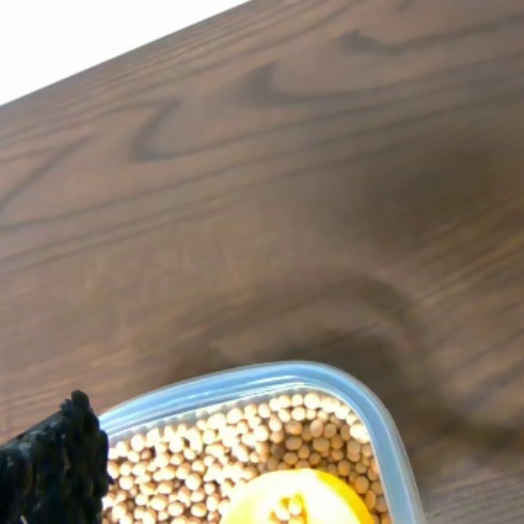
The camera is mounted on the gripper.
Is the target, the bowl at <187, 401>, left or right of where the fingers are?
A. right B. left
B
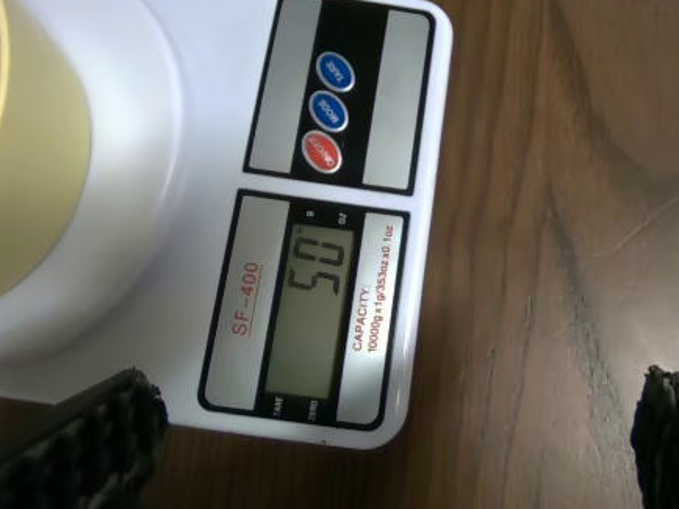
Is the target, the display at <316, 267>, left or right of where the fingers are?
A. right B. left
B
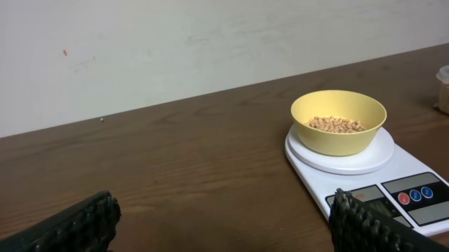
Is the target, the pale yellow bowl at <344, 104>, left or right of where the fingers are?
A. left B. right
B
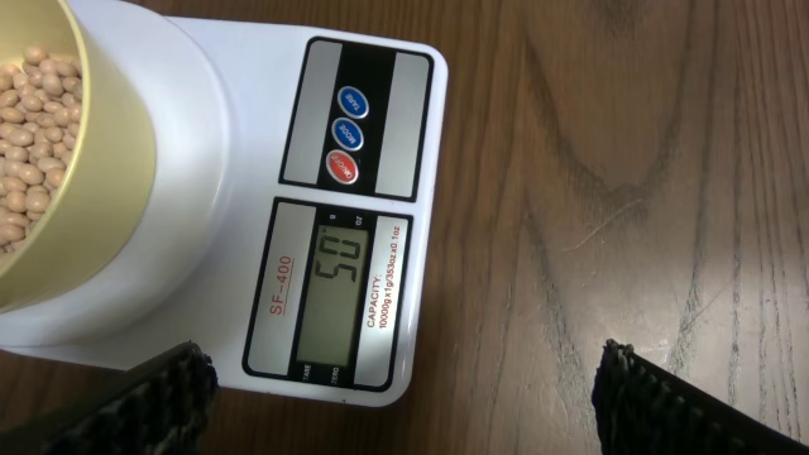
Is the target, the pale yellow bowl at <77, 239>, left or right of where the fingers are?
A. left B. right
A
